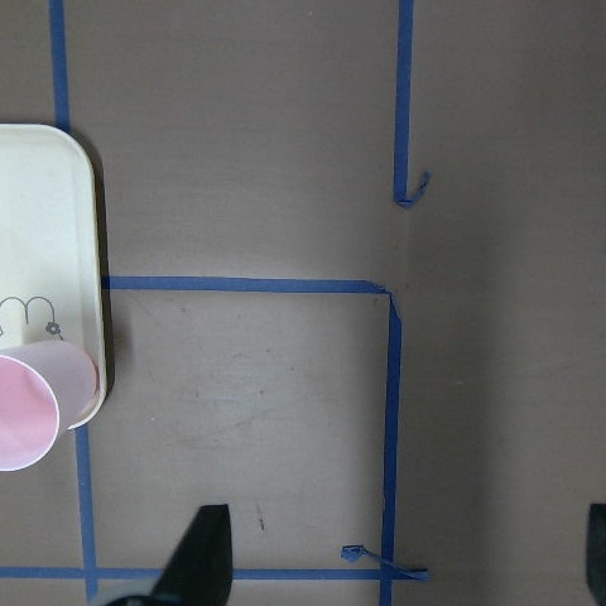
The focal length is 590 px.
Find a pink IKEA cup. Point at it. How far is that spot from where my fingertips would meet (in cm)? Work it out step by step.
Where the fingertips would meet: at (414, 515), depth ≈ 16.0 cm
Pink IKEA cup: at (25, 392), depth ≈ 43.8 cm
Ahead = object depth − fingertip depth = 43.8 − 16.0 = 27.8 cm
Right of the fingertips ≈ -27.0 cm
Down from the fingertips ≈ 0.7 cm
Distance = √(ahead² + right² + down²) = √(27.8² + (-27.0)² + 0.7²) = 38.8 cm
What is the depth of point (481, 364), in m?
0.453
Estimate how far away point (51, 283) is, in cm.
43.1
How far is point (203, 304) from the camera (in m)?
0.439
